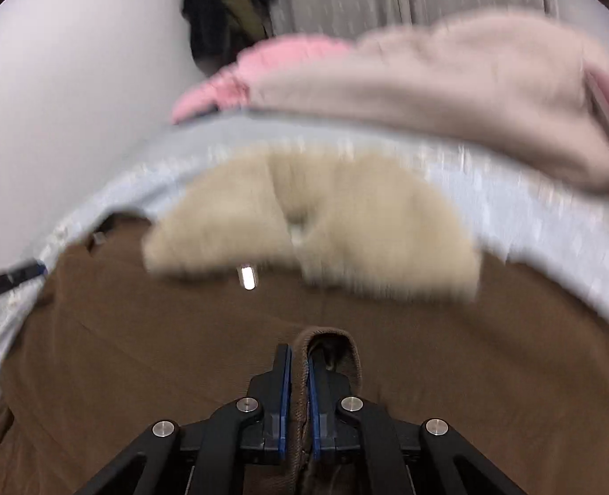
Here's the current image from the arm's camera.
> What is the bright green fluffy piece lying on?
It's beige, and it's on brown fabric.
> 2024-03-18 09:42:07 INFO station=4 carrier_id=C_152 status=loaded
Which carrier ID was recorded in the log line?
The recorded carrier ID is C_152.
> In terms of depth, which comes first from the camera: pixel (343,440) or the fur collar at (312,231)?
Pixel (343,440)
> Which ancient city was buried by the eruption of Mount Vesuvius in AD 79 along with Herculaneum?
Pompeii was buried along with Herculaneum in that eruption.
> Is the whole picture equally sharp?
No, the gripper in front is fairly sharp while the things behind it are blurry.
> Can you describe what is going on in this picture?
A black two-fingered gripper is reaching toward a brown garment laid out on a light-coloured surface, with a fold of the fabric between its fingers. A fluffy beige piece lies across the top of the garment. Pink fabrics are heaped behind it, next to a plain pale wall.
